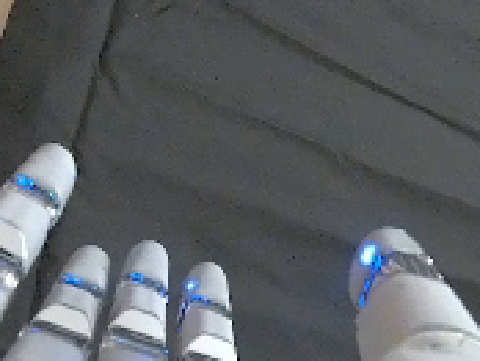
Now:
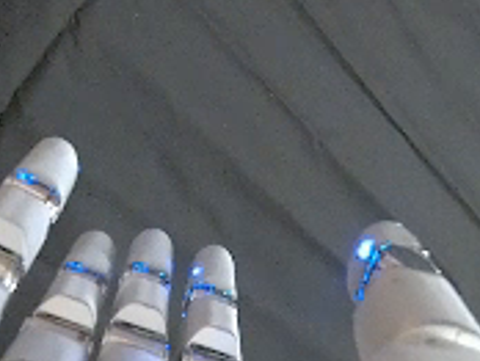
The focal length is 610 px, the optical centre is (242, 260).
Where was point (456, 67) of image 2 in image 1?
[455, 19]
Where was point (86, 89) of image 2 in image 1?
[107, 209]
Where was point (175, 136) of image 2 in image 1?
[204, 214]
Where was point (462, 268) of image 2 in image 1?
out of view
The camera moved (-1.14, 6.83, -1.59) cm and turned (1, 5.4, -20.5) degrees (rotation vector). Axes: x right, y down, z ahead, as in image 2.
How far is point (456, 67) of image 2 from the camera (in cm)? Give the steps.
Match in image 1: (455, 19)
Lens distortion: small, but non-square pixels can throw off triangulation
Depth ≈ 80.1 cm
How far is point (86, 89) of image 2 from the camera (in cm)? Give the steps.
Match in image 1: (107, 209)
Lens distortion: small, but non-square pixels can throw off triangulation
Depth ≈ 61.3 cm
